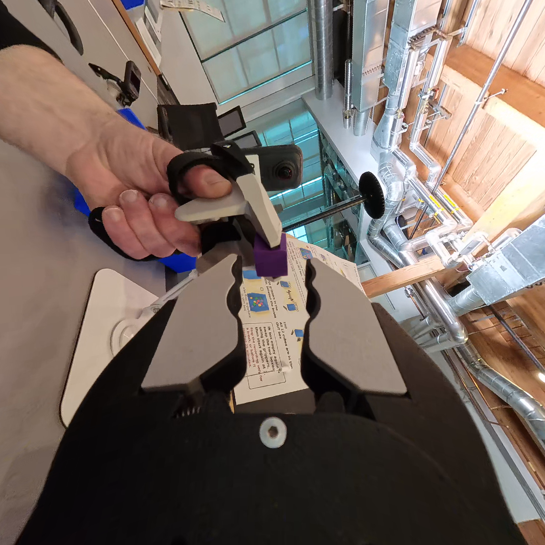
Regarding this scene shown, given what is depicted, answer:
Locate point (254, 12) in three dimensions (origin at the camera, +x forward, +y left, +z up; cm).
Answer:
(375.4, 29.1, 427.6)

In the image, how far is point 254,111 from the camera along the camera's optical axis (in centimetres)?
486.5

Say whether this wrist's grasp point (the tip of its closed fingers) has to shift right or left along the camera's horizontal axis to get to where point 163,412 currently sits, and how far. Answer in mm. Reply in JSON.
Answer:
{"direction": "left", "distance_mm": 28}

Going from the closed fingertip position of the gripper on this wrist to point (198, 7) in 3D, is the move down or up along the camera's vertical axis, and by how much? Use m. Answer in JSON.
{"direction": "up", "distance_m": 1.956}

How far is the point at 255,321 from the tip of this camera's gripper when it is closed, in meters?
0.200

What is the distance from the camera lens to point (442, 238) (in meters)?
2.497

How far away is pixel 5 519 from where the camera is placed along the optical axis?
18.3 cm

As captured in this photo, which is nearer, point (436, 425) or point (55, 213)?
point (436, 425)

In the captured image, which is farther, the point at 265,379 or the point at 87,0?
the point at 87,0

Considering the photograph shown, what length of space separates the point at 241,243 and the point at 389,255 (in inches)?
157.12

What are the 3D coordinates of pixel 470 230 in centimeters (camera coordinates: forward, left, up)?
(237.2, -205.1, 43.4)

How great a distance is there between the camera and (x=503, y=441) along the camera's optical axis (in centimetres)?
310.5

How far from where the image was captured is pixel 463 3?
2195 millimetres

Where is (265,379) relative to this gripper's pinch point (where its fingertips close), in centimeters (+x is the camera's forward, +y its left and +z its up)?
(14.2, 0.9, -14.2)

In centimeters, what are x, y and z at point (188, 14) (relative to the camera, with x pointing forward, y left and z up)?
(358.1, 131.4, 404.7)

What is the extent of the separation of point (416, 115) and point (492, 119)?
70.6cm

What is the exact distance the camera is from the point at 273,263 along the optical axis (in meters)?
0.140

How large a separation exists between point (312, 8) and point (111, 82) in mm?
4751

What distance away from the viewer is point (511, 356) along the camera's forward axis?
3082 millimetres

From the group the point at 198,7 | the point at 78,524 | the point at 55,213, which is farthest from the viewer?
the point at 198,7

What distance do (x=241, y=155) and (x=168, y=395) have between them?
15.4 cm

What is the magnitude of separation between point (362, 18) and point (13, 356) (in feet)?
13.027

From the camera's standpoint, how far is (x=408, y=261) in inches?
114.74

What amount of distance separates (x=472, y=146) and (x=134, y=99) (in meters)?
3.447

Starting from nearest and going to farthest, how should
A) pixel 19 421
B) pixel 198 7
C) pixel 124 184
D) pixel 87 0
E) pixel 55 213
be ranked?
pixel 124 184 < pixel 19 421 < pixel 55 213 < pixel 87 0 < pixel 198 7

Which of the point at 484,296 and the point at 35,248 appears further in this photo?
the point at 484,296

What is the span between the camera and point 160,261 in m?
0.520
